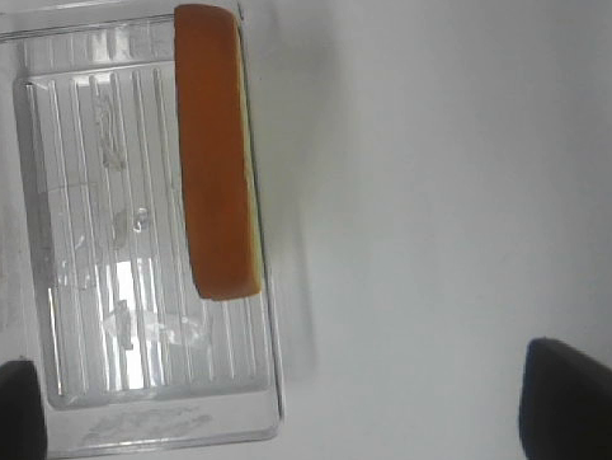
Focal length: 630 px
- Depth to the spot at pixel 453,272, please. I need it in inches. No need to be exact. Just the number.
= 13
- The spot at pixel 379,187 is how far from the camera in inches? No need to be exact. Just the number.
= 13
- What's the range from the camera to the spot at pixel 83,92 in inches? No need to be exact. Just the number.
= 13
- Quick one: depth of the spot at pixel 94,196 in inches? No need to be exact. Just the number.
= 13
